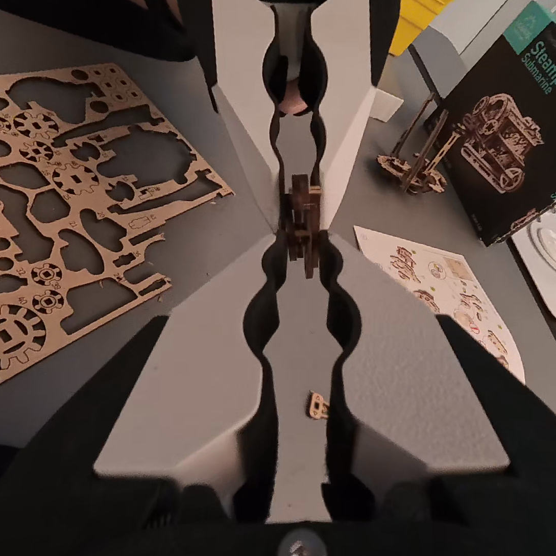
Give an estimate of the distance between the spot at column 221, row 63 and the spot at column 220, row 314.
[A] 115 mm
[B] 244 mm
A
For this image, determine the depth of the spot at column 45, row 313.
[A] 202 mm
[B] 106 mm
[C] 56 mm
A
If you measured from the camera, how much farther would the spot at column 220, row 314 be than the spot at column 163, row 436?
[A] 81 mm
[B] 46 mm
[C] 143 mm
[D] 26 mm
D
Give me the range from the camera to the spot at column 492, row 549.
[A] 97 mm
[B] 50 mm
B
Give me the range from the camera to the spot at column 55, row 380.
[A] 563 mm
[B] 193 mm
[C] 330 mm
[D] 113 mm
B
